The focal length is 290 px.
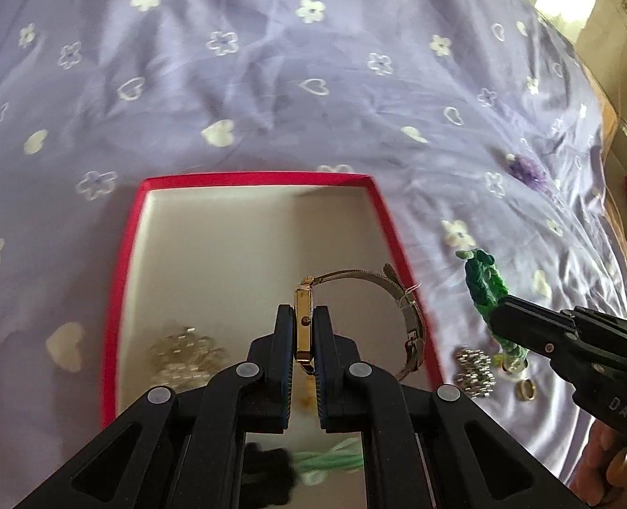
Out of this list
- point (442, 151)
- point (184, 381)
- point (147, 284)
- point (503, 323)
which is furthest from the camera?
point (442, 151)

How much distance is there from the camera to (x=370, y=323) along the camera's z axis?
207 mm

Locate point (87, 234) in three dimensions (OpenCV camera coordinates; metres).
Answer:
(-0.189, -0.015, 0.187)

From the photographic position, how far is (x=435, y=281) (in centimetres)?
24.4

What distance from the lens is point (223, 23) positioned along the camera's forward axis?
11.21 inches

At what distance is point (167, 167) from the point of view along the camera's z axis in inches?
9.82

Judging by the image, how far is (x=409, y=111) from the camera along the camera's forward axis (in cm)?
36.7

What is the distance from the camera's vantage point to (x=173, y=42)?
0.876ft

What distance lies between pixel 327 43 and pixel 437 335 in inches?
16.03

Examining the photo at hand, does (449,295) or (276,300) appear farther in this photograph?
(449,295)

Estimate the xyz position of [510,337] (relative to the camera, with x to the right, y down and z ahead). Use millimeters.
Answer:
(105, 45, 123)

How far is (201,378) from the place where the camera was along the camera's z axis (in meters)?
0.158

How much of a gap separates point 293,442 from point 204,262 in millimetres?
144

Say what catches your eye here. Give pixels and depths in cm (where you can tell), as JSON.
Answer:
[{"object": "gold wristwatch", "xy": [362, 303], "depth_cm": 21.6}, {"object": "purple scrunchie", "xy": [527, 170], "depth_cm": 36.8}, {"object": "red-rimmed box", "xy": [250, 178], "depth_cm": 24.1}, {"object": "silver chain", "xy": [184, 354]}, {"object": "ring", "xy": [526, 390]}, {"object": "bracelet", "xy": [475, 373]}]

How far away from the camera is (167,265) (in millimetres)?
201

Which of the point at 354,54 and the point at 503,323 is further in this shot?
the point at 354,54

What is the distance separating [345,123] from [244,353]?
273 mm

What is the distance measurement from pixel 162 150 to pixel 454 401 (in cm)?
30.8
